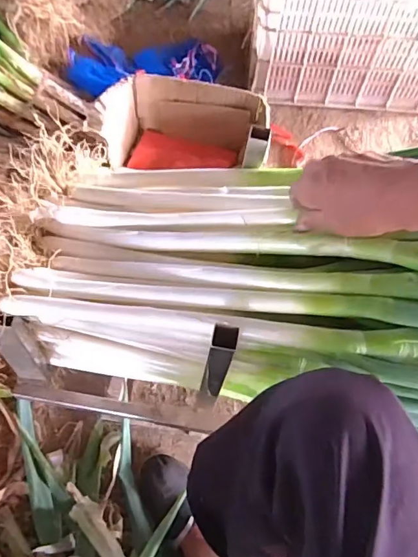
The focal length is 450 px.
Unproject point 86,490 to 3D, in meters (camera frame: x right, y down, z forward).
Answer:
(-0.216, 0.375, 0.766)

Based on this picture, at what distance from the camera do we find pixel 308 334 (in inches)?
17.62

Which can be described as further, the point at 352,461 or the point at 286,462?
the point at 286,462

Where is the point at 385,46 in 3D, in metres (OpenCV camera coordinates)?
(0.464, -0.603, 1.255)

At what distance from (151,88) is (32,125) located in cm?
33.5

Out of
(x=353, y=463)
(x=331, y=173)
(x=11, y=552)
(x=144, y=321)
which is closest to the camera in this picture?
(x=353, y=463)

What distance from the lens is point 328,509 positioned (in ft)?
1.097

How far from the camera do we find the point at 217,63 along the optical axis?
141.1 cm

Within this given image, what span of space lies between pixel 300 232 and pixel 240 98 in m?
0.701

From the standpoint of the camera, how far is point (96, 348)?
0.613 metres

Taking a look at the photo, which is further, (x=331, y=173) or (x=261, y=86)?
(x=261, y=86)

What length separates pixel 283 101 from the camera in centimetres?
138.5

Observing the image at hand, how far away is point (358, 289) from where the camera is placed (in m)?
0.450

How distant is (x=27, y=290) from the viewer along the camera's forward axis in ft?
1.651

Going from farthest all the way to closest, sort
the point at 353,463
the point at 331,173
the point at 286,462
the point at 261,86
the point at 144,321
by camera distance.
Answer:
the point at 261,86 → the point at 144,321 → the point at 331,173 → the point at 286,462 → the point at 353,463

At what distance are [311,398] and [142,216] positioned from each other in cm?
30.4

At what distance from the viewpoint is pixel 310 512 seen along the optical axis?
351mm

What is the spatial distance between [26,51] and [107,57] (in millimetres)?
213

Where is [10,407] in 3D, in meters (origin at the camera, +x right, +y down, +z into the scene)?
(-0.382, 0.251, 0.853)

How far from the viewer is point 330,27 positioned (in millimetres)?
1210

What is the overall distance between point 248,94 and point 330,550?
980 millimetres

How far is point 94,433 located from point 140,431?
0.085 m

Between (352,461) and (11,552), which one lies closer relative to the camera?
(352,461)
